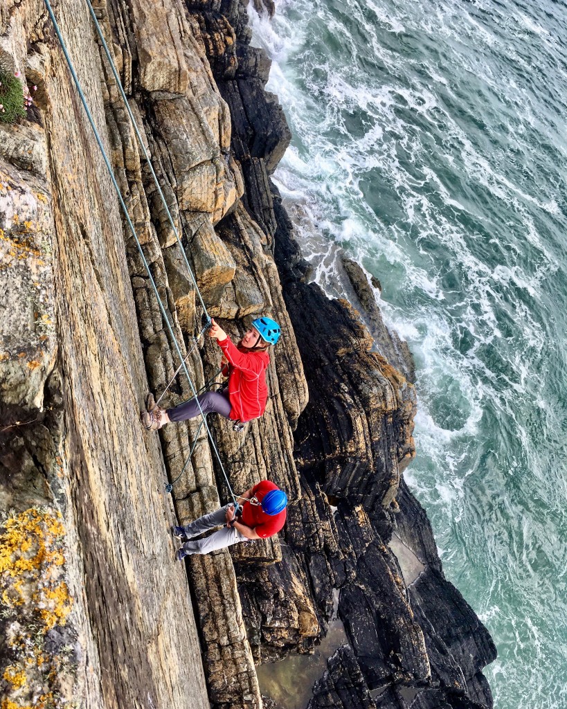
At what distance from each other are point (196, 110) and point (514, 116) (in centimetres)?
3874

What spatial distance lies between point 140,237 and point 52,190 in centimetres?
616

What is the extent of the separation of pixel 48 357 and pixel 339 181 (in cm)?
2971

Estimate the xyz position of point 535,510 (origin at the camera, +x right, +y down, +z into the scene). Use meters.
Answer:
(13.62, 8.44, 27.64)

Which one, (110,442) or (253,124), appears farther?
(253,124)

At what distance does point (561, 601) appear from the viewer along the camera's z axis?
26.0m

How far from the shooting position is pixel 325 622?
1519 cm

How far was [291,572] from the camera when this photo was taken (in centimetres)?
1395

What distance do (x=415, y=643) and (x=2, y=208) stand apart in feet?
56.4

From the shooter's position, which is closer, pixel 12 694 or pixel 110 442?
pixel 12 694

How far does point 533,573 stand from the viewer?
85.9ft

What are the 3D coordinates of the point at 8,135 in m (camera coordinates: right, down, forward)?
(-2.58, -2.06, 4.81)

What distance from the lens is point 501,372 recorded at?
30547 mm

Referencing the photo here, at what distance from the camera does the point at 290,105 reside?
108ft

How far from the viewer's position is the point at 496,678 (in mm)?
22875

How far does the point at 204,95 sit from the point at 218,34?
1098cm

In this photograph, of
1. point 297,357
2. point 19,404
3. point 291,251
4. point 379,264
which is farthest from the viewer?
point 379,264

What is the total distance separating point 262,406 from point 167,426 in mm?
2373

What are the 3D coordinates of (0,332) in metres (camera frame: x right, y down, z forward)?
(-2.22, -0.17, 4.02)

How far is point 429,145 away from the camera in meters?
37.6

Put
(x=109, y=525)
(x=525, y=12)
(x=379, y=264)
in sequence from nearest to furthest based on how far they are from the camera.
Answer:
(x=109, y=525)
(x=379, y=264)
(x=525, y=12)

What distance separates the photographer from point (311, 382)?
19234 mm

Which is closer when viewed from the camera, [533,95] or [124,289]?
[124,289]
